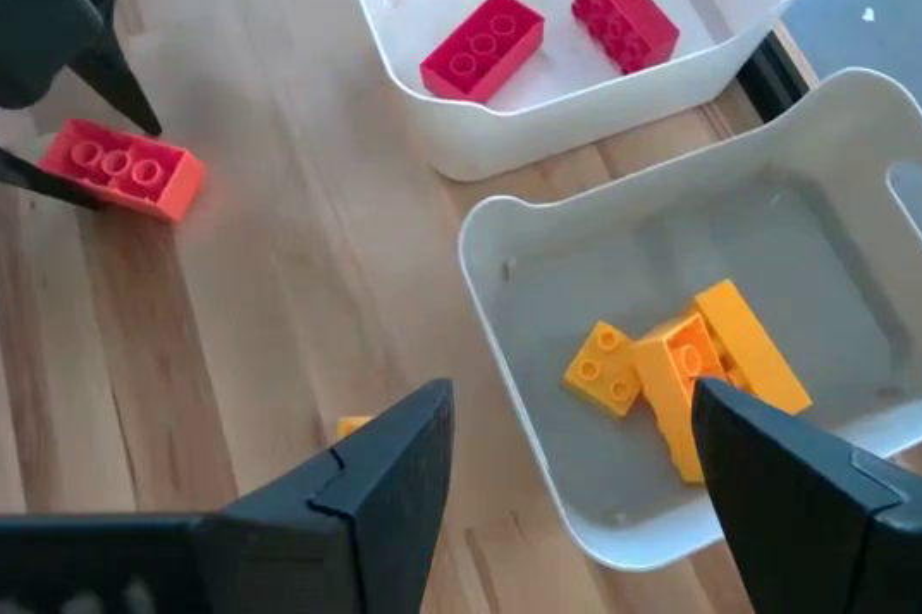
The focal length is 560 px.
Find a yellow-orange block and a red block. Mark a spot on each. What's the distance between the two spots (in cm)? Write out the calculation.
Yellow-orange block: pixel (759, 372), depth ≈ 23.7 cm
Red block: pixel (494, 40), depth ≈ 28.8 cm
Difference in the image plane ≈ 20.3 cm
Depth difference = 28.8 - 23.7 = 5.1 cm
Total distance = √(difference in the image plane² + depth difference²) = √(20.3² + 5.1²) = 20.9 cm
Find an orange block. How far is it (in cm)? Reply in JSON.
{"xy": [675, 355], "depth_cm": 23.4}
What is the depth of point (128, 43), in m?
0.313
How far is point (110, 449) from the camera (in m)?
0.253
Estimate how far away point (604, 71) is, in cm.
31.3
